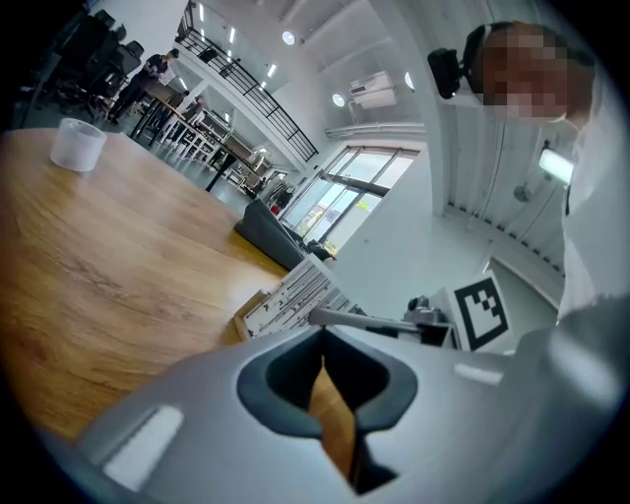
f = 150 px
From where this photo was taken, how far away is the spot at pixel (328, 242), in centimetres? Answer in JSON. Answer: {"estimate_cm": 373.0}
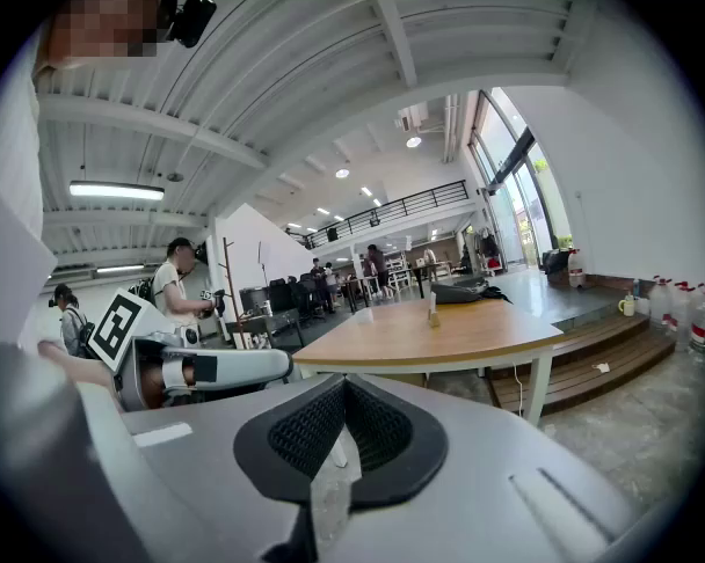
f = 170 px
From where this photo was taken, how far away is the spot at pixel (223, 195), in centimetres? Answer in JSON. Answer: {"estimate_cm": 229.0}
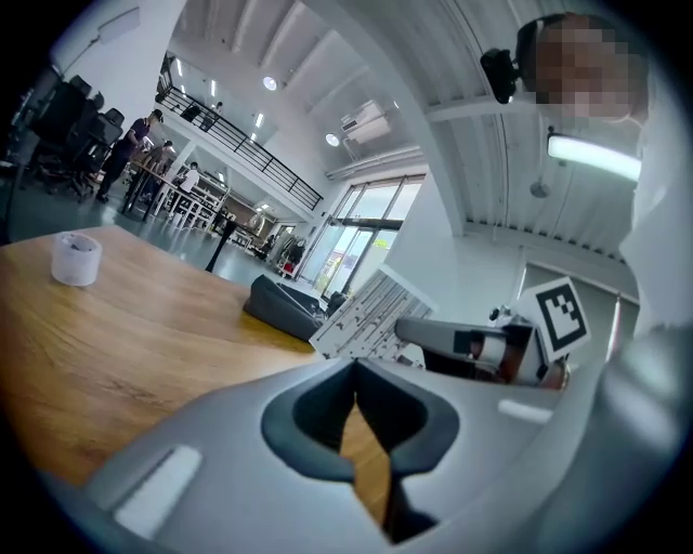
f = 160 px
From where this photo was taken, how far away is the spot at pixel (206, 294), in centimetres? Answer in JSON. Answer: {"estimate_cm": 40.8}
